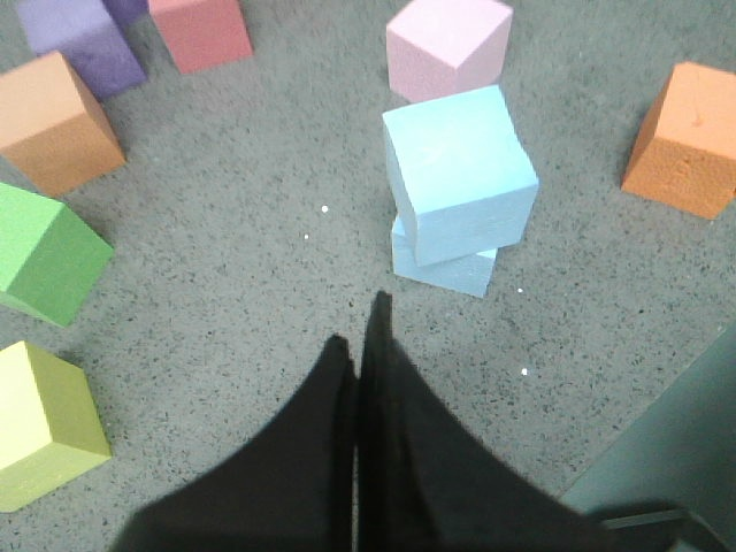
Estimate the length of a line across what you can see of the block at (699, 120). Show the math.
Physical span ≈ 8.4 cm
Edges: (672, 204), (717, 70)
Apparent span = √((717 - 672)² + (204 - 70)²) = 141 px
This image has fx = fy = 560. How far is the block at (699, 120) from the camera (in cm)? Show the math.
Distance = focal length · physical span / apparent span = 560 · 8.4 / 141 = 33.4 cm
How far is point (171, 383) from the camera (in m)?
0.346
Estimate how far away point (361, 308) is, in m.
0.359
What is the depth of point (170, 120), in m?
0.438
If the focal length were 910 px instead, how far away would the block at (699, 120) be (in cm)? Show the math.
Distance = focal length · physical span / apparent span = 910 · 8.4 / 141 = 54.2 cm
